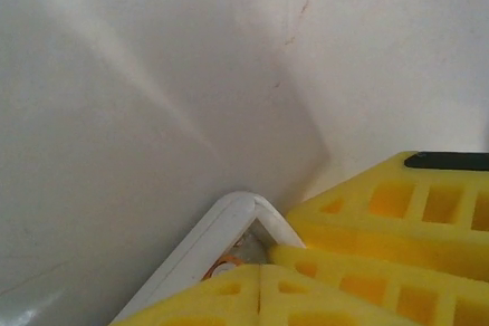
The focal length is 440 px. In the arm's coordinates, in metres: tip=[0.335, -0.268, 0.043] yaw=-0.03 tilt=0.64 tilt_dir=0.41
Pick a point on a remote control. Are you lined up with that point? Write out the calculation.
Remote control: pixel (230, 217)
Where the gripper would land if it went straight down: (230, 263)
Gap right in the picture ≈ 0.002 m
Gap up in the picture ≈ 0.010 m
Picture right, in the arm's axes = (cos(yaw), sin(yaw)) = (cos(-0.03), sin(-0.03)) = (1.000, -0.030)
Picture up, in the arm's axes = (-sin(yaw), cos(yaw)) = (0.030, 1.000)
Move = gap right * picture right + gap up * picture up = 0.002 * (1.000, -0.030) + 0.010 * (0.030, 1.000) = (0.002, 0.010) m
Goal = tip + move = (0.335, -0.268) + (0.002, 0.010) = (0.337, -0.258) m
Length of the move = sqrt(0.002^2 + 0.010^2) = 0.010 m
Lined up (within 0.02 m)? 0.010 < 0.02, so yes
